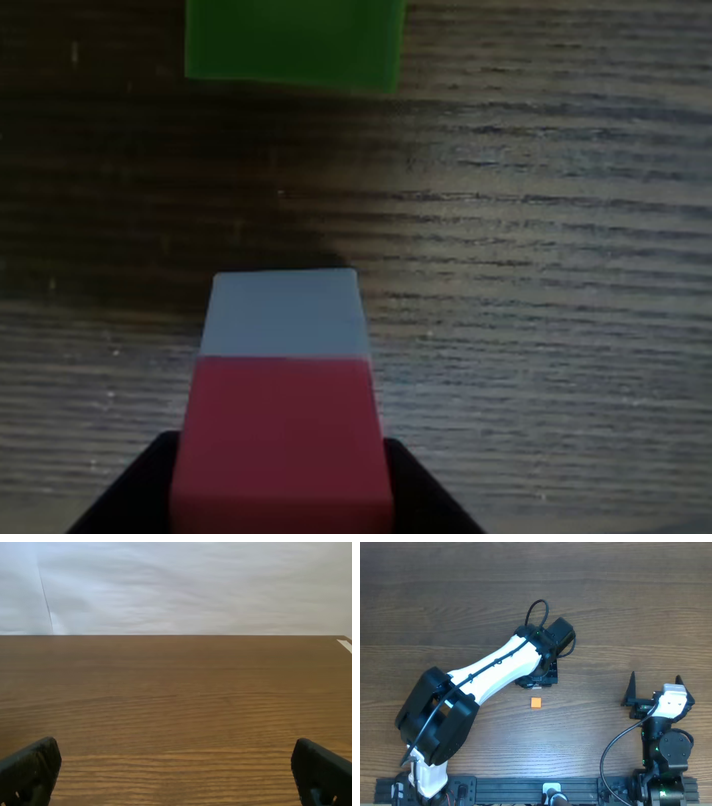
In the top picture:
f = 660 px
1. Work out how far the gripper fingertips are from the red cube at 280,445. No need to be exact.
approx. 2 cm
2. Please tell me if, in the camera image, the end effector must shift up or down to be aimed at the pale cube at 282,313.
up
